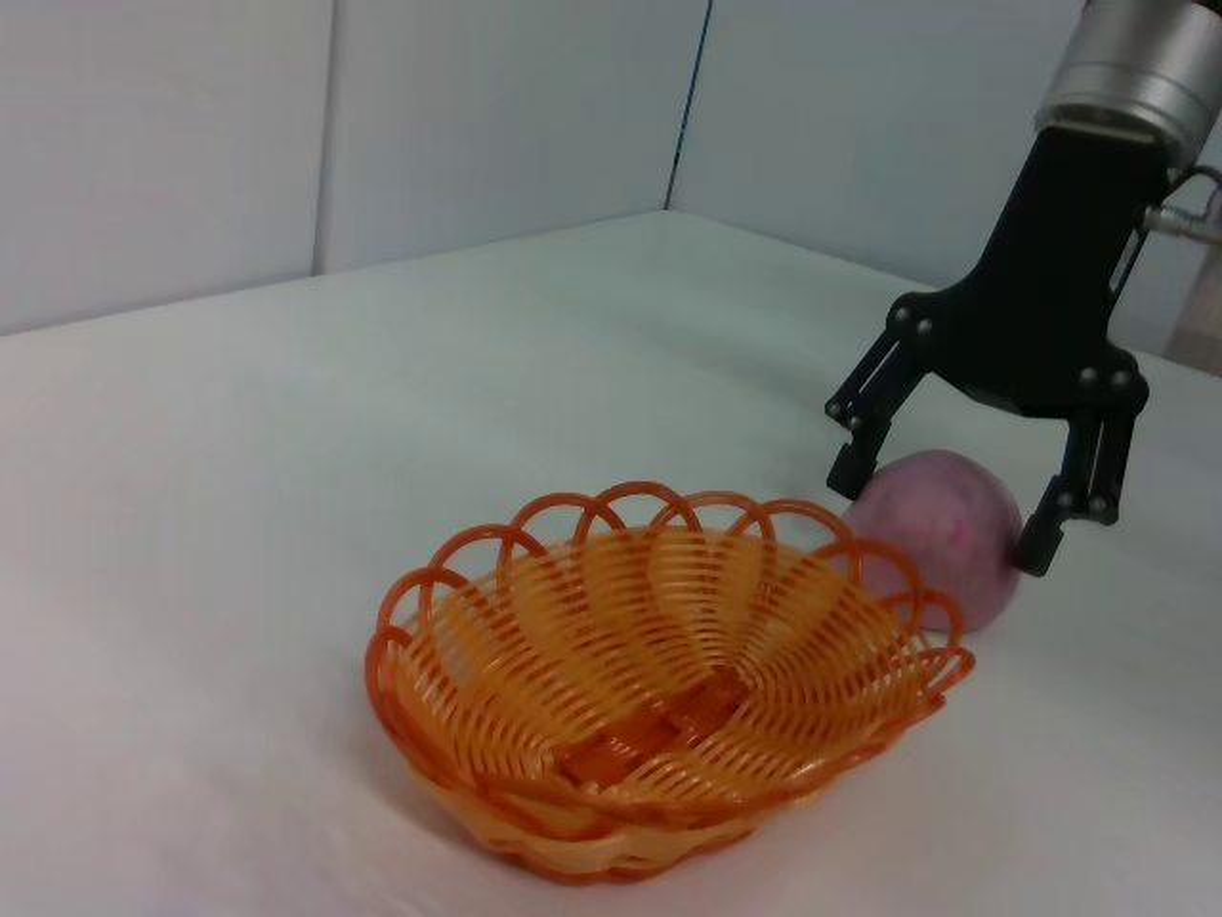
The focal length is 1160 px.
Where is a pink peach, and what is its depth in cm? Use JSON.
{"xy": [946, 547], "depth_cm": 37.4}
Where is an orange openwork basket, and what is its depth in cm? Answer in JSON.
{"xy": [659, 698], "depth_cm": 32.1}
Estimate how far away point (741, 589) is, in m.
0.352
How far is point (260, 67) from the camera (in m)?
0.519
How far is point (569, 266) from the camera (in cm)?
70.9
